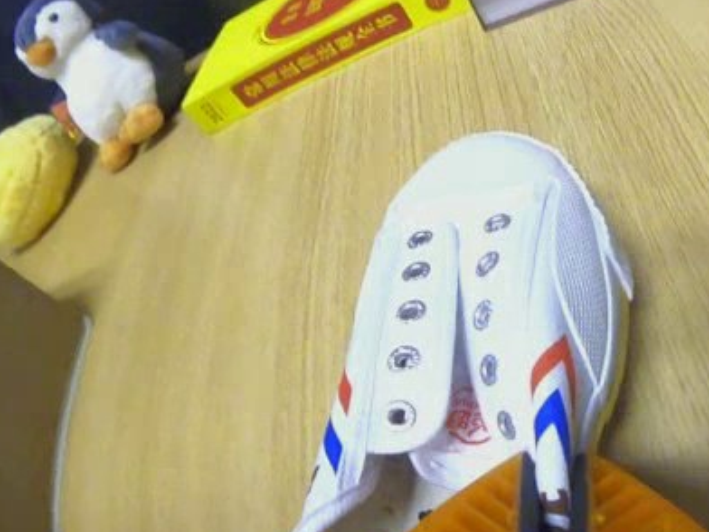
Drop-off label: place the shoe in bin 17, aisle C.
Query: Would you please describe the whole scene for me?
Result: A white shoe without laces lies on a light wood-grain surface, with an orange gripper at the bottom edge of the view. Towards the back there is a bright yellow, book-like object with red panels. A plush penguin and a yellow plush item sit at the upper left.
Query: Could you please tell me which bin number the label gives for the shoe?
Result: Bin 17.
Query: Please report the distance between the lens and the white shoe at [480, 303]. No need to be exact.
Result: ~18 cm
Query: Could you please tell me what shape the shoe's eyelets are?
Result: Round, like small rings.
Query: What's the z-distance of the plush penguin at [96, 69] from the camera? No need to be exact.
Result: ~56 cm
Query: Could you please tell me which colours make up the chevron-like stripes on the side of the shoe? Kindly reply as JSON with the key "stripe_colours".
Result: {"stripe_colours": ["red", "blue"]}
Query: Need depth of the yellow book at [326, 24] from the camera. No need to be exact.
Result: ~44 cm
